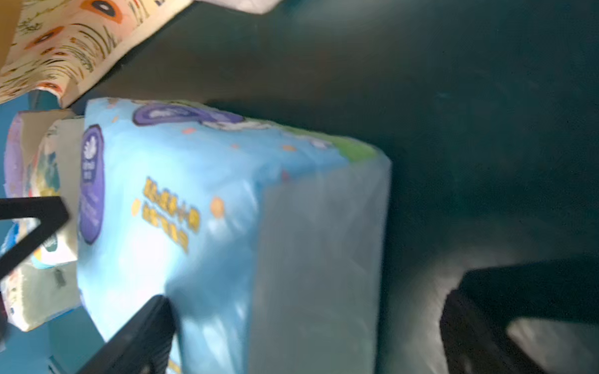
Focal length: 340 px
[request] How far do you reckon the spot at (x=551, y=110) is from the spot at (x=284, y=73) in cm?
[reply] 8.9
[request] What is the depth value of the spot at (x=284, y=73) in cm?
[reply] 13.2
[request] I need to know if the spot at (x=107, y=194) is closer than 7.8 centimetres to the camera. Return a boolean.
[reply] false
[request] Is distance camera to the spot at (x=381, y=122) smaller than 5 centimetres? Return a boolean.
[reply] false
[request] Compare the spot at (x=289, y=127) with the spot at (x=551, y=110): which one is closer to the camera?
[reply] spot at (x=551, y=110)
